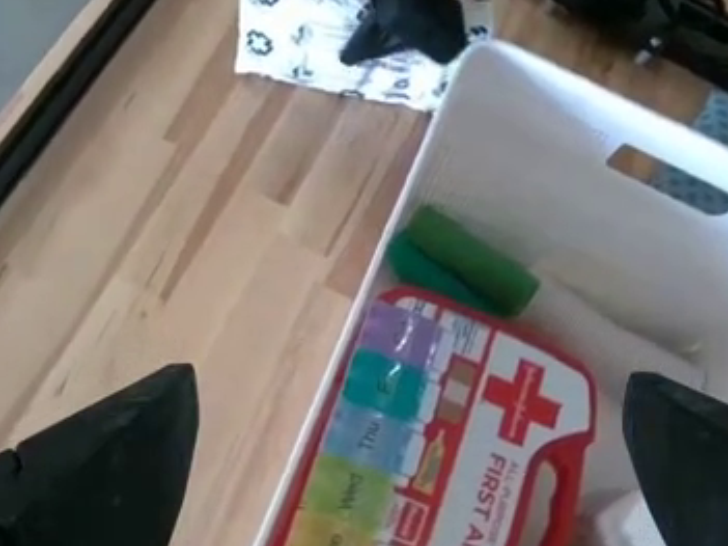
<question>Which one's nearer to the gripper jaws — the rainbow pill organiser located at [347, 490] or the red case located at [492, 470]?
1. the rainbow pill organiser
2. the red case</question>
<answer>1.</answer>
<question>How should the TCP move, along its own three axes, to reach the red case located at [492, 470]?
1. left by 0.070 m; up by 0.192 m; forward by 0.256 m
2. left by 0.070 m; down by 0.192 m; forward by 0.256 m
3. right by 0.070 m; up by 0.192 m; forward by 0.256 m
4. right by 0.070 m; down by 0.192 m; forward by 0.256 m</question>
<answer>4.</answer>
